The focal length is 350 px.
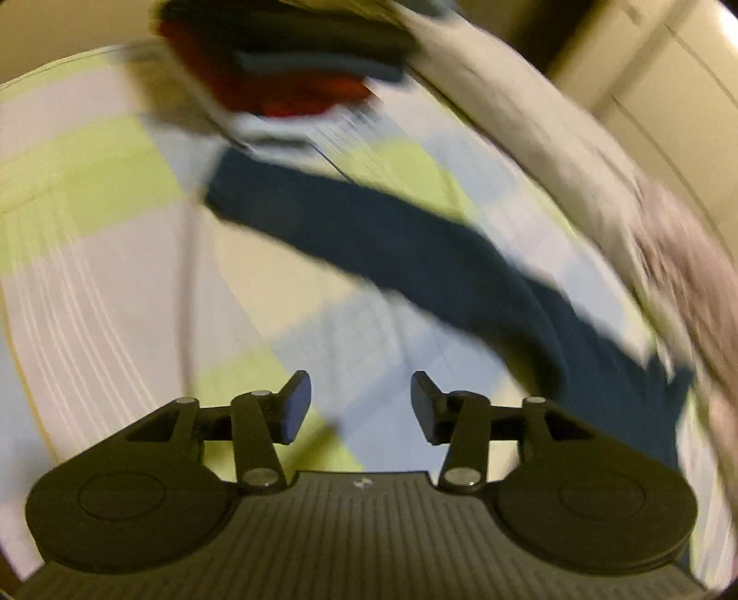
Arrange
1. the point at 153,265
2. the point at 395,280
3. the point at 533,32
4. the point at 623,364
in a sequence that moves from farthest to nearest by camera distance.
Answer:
the point at 533,32, the point at 623,364, the point at 395,280, the point at 153,265

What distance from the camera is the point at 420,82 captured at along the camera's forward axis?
0.579 m

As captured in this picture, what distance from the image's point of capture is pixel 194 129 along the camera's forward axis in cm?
30.0

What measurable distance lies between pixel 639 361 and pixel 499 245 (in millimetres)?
302

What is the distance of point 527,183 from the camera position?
20.96 inches

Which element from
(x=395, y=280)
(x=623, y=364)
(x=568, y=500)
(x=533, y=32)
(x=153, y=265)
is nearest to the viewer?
(x=568, y=500)

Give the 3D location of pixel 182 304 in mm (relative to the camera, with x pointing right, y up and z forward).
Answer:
(-130, -2, 223)

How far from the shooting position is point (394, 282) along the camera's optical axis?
0.299 metres

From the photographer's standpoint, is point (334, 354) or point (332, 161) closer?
point (334, 354)

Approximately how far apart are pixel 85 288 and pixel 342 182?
0.257 metres

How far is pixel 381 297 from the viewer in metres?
0.292

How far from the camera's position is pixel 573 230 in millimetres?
522

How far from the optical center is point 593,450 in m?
0.061

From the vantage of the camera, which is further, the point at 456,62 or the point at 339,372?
the point at 456,62

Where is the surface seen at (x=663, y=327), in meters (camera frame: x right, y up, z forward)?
(0.587, -0.051, 0.493)

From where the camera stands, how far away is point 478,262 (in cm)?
35.2

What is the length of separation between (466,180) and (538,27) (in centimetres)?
217.7

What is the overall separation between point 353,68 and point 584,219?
44.5 cm

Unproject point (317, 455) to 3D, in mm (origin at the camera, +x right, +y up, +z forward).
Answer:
(-32, -99, 207)

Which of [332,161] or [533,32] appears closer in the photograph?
[332,161]

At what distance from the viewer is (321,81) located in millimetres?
319

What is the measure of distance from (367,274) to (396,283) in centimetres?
2.7

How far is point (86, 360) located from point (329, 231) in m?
0.223
